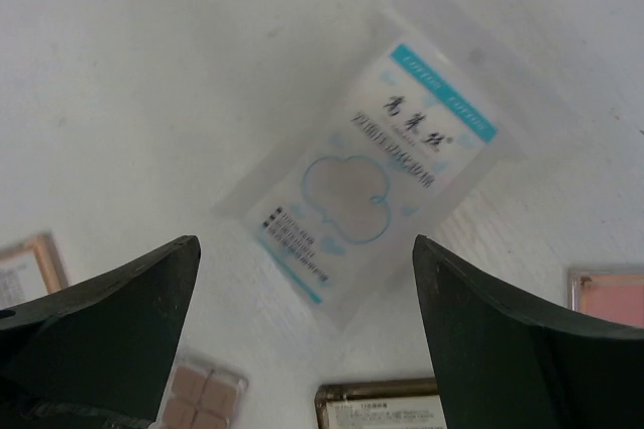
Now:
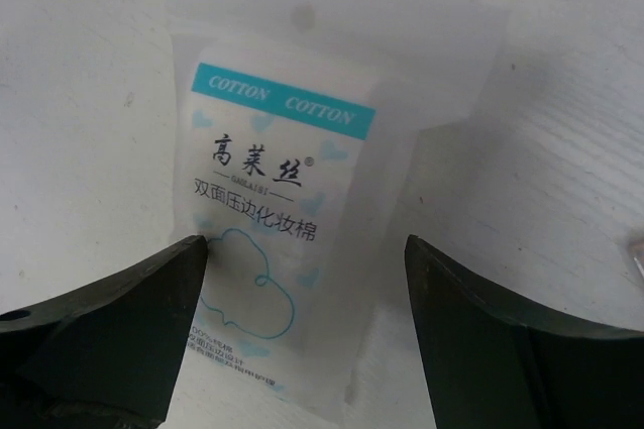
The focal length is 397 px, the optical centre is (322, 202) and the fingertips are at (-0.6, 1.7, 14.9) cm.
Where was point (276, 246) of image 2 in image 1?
[400, 181]
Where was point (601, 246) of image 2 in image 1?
[554, 266]
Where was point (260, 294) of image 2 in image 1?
[369, 208]
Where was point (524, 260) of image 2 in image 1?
[508, 260]
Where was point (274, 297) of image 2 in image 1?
[377, 214]
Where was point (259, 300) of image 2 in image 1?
[365, 212]
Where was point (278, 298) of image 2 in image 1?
[380, 215]
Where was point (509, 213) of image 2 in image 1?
[513, 227]
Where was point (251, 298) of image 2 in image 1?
[360, 209]
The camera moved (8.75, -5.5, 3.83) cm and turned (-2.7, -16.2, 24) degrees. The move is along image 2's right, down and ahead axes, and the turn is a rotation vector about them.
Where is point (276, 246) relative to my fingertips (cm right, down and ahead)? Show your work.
Same point in image 1: (400, 181)
Lens distortion: small
Corrected for the turn = (400, 181) rotated by (2.7, 16.2, -24) degrees = (502, 102)
Parallax in x = 502 - 276 = 226 px
Pixels from centre = 502 - 322 = 180 px
Depth = (focal length × move right - pixels from centre × move ahead) / parallax = (397 × 8.75 - 180 × 3.83) / 226 = (3473.75 - 689.4) / 226 = 2784.35 / 226 = 12.3 cm
Right of the camera = (x - centre x) × depth / focal length = (276 - 322) × 12.3 / 397 = -1.4 cm
Down from the camera = (y - centre y) × depth / focal length = (246 - 202) × 12.3 / 397 = 1.4 cm
From the fingertips = (right, down, depth) - fingertips = (-1.4, 1.4, 12.3) - (-0.6, 1.7, 14.9) = (-0.8, -0.3, -2.6) cm
Between the fingers? no
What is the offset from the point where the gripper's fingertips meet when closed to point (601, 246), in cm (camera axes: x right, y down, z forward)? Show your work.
Same point in image 1: (554, 266)
Lens distortion: small
Corrected for the turn = (554, 266) rotated by (2.7, 16.2, -24) degrees = (741, 109)
Parallax in x = 741 - 601 = 140 px
Pixels from centre = 741 - 322 = 419 px
Depth = (focal length × move right - pixels from centre × move ahead) / parallax = (397 × 8.75 - 419 × 3.83) / 140 = (3473.75 - 1604.77) / 140 = 1868.98 / 140 = 13.3 cm
Right of the camera ≈ 9.5 cm
Down from the camera ≈ 1.5 cm
From the fingertips = (right, down, depth) - fingertips = (9.5, 1.5, 13.3) - (-0.6, 1.7, 14.9) = (10.1, -0.2, -1.6) cm
Between the fingers? no
